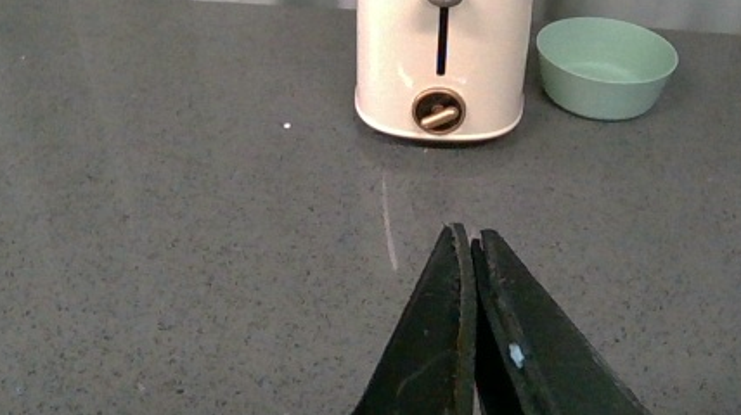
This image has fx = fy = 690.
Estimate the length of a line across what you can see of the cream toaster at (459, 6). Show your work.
Physical size ≈ 12.5 cm
Opposite edges: (356, 1), (531, 10)
Apparent size = sqrt((531 - 356)^2 + (10 - 1)^2) = 175 px
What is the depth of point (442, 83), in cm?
50.0
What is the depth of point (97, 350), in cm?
37.8
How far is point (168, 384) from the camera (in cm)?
36.1
